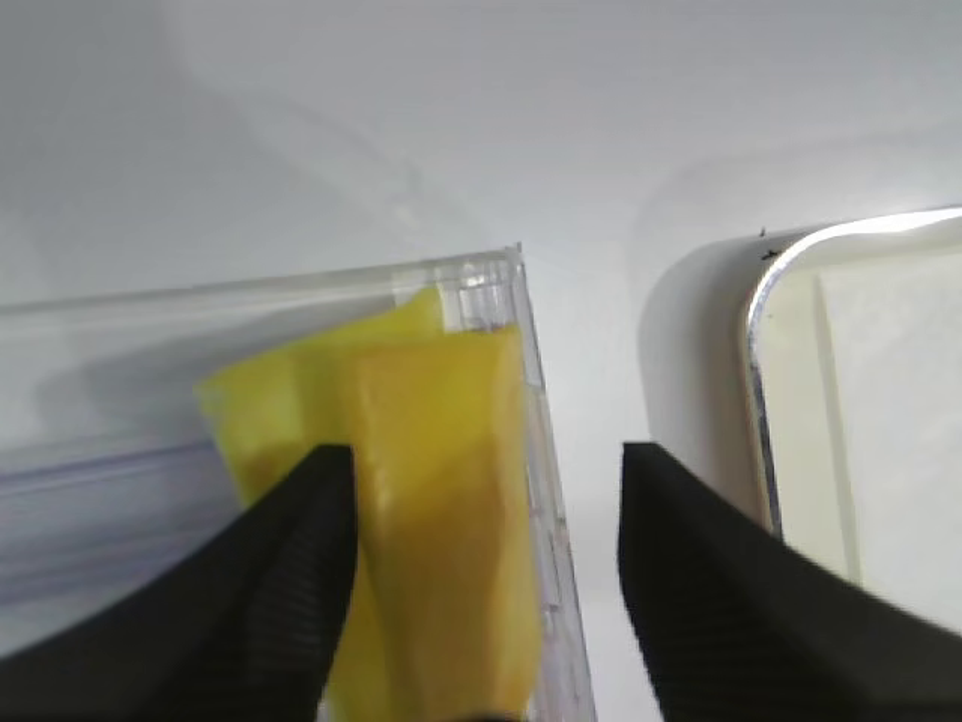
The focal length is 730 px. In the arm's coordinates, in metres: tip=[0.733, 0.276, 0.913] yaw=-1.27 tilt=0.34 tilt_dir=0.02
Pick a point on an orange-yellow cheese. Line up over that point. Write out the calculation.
Orange-yellow cheese: pixel (438, 453)
Going straight down, the gripper lands at: (484, 486)
Offset right in the picture ≈ -0.008 m
Offset up in the picture ≈ 0.006 m
Picture right, in the arm's axes = (cos(yaw), sin(yaw)) = (cos(-1.27), sin(-1.27)) = (0.296, -0.955)
Picture up, in the arm's axes = (-sin(yaw), cos(yaw)) = (0.955, 0.296)
Move = offset right · picture right + offset up · picture up = -0.008 · (0.296, -0.955) + 0.006 · (0.955, 0.296) = (0.003, 0.009) m
Target = tip + move = (0.733, 0.276) + (0.003, 0.009) = (0.736, 0.285) m
Length of the move = √(0.003² + 0.009²) = 0.009 m
Already lined up (within 0.02 m)? 0.009 < 0.02, so yes
